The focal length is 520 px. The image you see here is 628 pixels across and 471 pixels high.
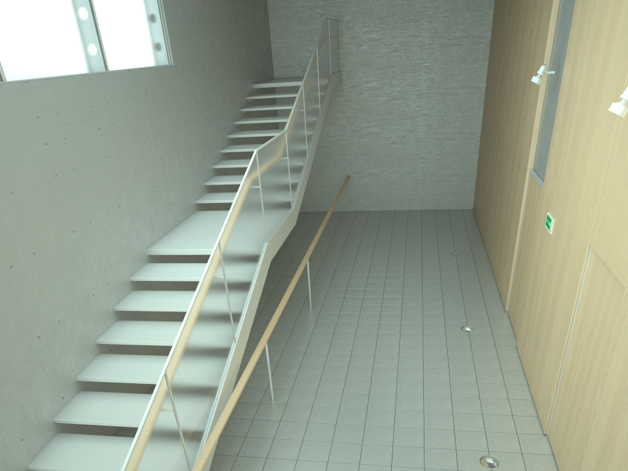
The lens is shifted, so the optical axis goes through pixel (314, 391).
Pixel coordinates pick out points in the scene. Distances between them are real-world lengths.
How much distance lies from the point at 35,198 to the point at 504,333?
19.5 feet

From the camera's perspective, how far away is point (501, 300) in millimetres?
8300

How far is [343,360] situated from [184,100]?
4.34m

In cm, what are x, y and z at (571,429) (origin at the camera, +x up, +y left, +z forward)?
(-34, -232, 468)

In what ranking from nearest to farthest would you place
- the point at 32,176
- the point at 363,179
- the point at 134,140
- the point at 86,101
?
the point at 32,176, the point at 86,101, the point at 134,140, the point at 363,179

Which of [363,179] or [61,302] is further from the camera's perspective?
[363,179]

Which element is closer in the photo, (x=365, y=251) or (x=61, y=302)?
(x=61, y=302)

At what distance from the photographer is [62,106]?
4.84 metres

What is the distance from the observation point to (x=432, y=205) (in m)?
12.9

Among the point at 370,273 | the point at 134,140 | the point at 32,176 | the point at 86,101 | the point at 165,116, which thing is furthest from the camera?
the point at 370,273

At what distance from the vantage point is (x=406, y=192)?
1281cm

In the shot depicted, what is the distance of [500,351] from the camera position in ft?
22.9

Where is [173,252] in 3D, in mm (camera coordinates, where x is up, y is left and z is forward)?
(1720, 1740, 6442)

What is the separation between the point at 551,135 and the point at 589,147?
1.81m

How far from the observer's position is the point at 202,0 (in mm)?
7840

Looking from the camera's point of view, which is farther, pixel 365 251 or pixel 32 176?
pixel 365 251

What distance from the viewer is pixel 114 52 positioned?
5683mm

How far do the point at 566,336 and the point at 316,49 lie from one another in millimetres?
6877

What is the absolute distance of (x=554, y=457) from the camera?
519 cm

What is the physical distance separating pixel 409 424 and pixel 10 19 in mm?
5119

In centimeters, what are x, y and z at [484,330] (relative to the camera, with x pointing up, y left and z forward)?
(88, -246, 751)

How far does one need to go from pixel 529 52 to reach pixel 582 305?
457 centimetres

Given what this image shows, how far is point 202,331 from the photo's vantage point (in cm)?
436
